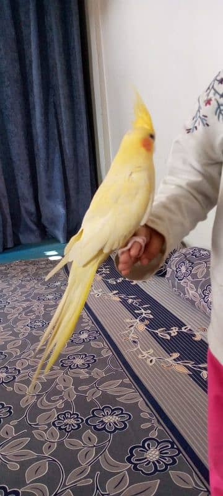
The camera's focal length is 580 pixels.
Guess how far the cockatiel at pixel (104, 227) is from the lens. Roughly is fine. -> About 56 cm.
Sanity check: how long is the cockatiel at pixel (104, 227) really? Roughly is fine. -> About 30 cm.
